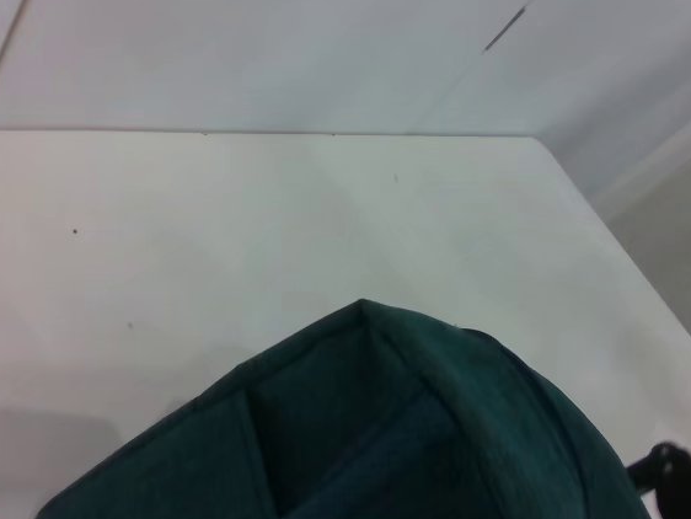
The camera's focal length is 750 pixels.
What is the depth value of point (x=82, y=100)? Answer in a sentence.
The estimated depth of point (x=82, y=100) from the camera is 41.9 cm.
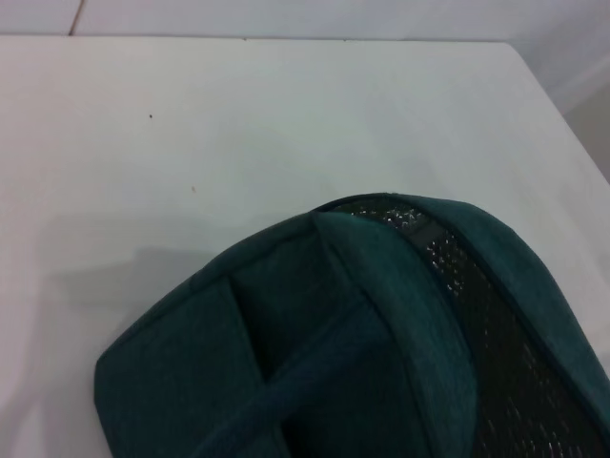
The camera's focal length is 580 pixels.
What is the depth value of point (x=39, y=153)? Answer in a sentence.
The estimated depth of point (x=39, y=153) from the camera is 34.1 cm.
